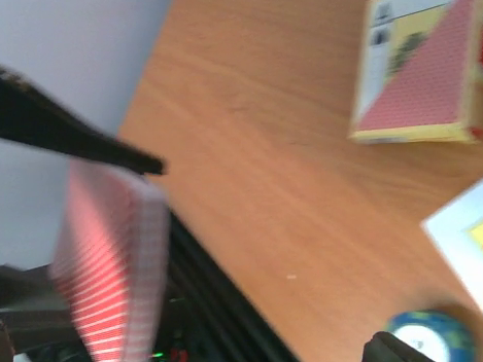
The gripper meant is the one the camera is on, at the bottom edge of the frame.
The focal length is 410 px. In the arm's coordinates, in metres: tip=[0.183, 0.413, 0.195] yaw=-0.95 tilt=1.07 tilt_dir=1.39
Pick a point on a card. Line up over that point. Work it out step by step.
Card: pixel (472, 230)
Where the gripper would land: (190, 349)
Gap right in the picture ≈ 0.006 m
Gap up in the picture ≈ 0.048 m
Picture right, in the arm's axes = (cos(yaw), sin(yaw)) = (cos(-0.95), sin(-0.95)) = (0.582, -0.813)
Picture up, in the arm's axes = (-sin(yaw), cos(yaw)) = (0.813, 0.582)
Move = gap right × picture right + gap up × picture up = 0.006 × (0.582, -0.813) + 0.048 × (0.813, 0.582) = (0.043, 0.023) m
New position = tip + move = (0.183, 0.413) + (0.043, 0.023) = (0.226, 0.436) m
Length of the move = √(0.043² + 0.023²) = 0.049 m
Already lined up (within 0.02 m)? 0.049 ≥ 0.02, so no
